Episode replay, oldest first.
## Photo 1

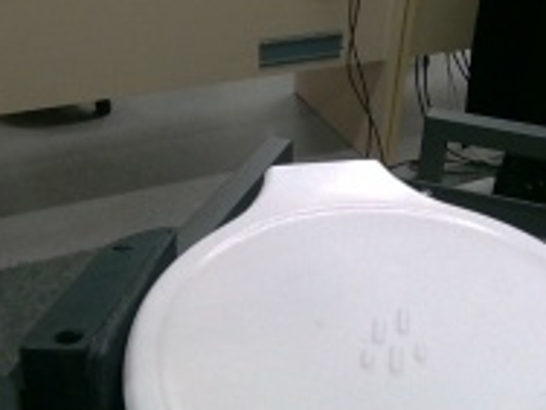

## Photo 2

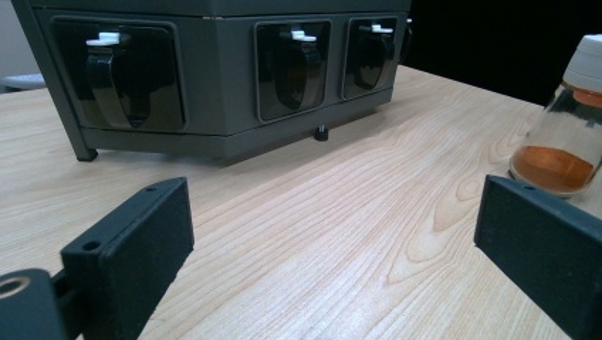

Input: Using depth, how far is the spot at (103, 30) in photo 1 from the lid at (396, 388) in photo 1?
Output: About 1.45 m, straight-line.
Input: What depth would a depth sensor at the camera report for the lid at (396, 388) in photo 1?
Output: 0.07 m.
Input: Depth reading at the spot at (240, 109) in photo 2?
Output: Its depth is about 0.27 m.
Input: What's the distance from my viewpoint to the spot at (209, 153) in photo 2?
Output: 0.28 m, roughly.
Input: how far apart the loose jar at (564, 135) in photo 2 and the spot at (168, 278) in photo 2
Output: 0.32 m
